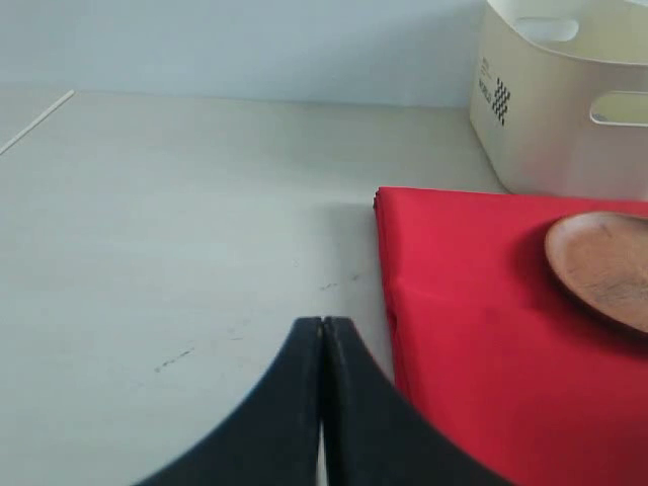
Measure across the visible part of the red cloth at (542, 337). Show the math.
Physical span ≈ 15.9 cm
Endpoints: (392, 337), (627, 337)
Span in the image = 627 - 392 = 235 px
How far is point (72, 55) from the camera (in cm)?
65.1
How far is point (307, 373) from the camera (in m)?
0.089
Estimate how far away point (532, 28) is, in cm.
60.1
